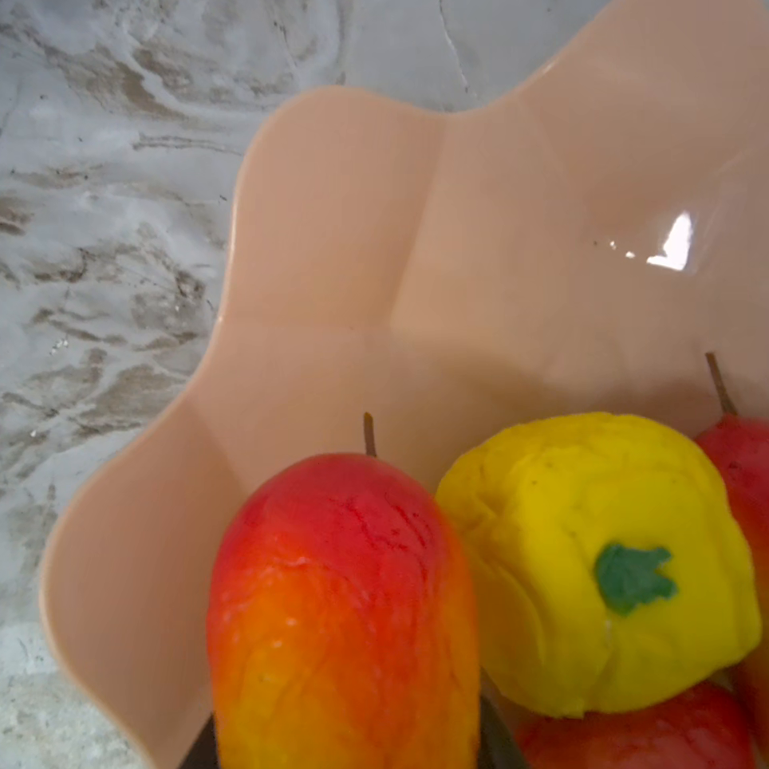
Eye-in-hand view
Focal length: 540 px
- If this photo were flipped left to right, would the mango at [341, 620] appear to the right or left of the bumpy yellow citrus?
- right
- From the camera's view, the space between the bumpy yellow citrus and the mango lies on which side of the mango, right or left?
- right
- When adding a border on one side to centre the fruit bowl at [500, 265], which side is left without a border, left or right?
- left
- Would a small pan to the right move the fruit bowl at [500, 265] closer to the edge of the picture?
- no
